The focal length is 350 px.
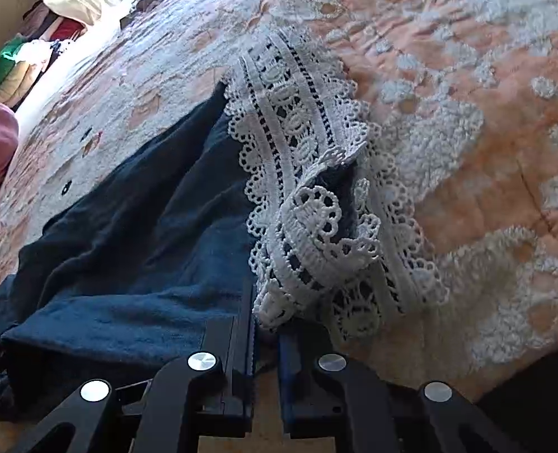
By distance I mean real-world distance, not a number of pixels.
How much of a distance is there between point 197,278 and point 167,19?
24.38 inches

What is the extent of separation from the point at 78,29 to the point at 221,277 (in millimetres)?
2743

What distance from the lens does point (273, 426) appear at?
0.14m

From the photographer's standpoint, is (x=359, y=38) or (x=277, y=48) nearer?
(x=277, y=48)

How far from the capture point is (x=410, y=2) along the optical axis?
0.710ft

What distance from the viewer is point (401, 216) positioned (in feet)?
0.41

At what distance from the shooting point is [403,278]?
117mm

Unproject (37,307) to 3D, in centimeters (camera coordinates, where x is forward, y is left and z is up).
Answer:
(23.4, 20.5, -7.3)

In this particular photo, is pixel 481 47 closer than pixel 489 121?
No

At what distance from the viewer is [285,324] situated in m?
0.10

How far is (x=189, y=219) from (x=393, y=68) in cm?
15.1

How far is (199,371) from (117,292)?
0.15m

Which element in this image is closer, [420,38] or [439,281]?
[439,281]

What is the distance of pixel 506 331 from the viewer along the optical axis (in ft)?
0.35

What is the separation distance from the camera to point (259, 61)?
0.20 meters

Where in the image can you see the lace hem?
(303, 200)

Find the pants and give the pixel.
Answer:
[135,245]

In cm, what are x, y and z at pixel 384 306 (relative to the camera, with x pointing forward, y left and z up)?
(12.1, -3.9, -3.0)

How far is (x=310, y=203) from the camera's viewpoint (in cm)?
10.7
